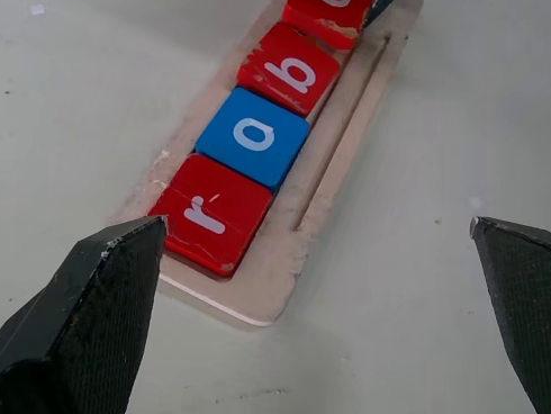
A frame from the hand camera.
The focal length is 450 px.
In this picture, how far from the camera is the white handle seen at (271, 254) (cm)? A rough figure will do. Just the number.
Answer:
no white handle visible
Is there a wooden tray in view?
Answer:
yes
What distance separates the surface at (164, 63) from the surface at (83, 68) (cm)? A rough figure will do. Just the number.
Answer:
3
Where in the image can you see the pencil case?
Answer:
not in this picture
